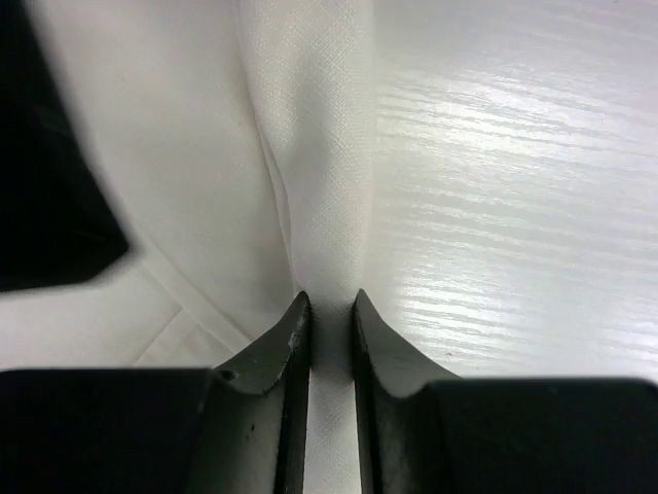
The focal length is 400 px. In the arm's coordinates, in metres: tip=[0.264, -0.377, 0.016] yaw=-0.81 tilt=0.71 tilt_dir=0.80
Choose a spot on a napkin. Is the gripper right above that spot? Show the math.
Napkin: pixel (319, 154)
Going straight down, the gripper lands at: (330, 299)
Error right in the image ≈ -0.003 m
Error up in the image ≈ 0.052 m
Image right, in the arm's axes = (cos(yaw), sin(yaw)) = (cos(-0.81), sin(-0.81)) = (0.689, -0.724)
Image up, in the arm's axes = (-sin(yaw), cos(yaw)) = (0.724, 0.689)
Move = error right * image right + error up * image up = -0.003 * (0.689, -0.724) + 0.052 * (0.724, 0.689) = (0.036, 0.038) m
Goal = tip + move = (0.264, -0.377) + (0.036, 0.038) = (0.300, -0.339) m
Length of the move = sqrt(0.036^2 + 0.038^2) = 0.052 m
Lined up (within 0.02 m)? 0.052 >= 0.02, so no
